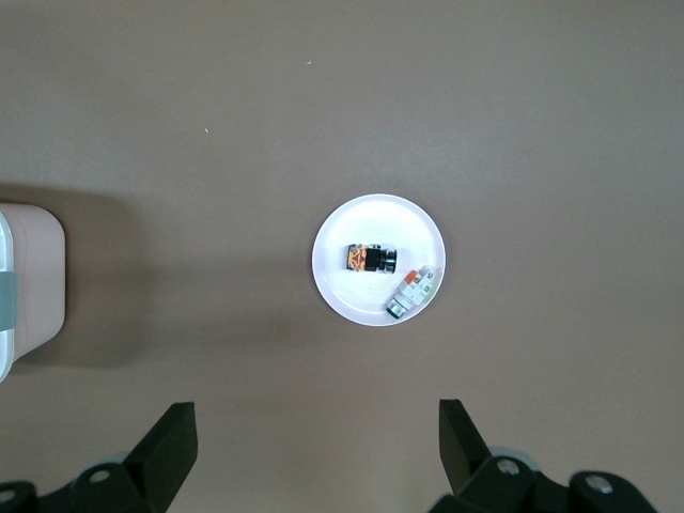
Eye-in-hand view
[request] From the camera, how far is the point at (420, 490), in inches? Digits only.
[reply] 25.0
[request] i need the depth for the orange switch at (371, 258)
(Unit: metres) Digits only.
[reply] 0.562
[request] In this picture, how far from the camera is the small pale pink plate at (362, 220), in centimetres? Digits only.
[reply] 57.9
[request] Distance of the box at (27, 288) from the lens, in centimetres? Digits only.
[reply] 49.2
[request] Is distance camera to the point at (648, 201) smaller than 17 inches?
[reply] Nope
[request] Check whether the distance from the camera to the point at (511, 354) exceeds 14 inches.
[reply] Yep
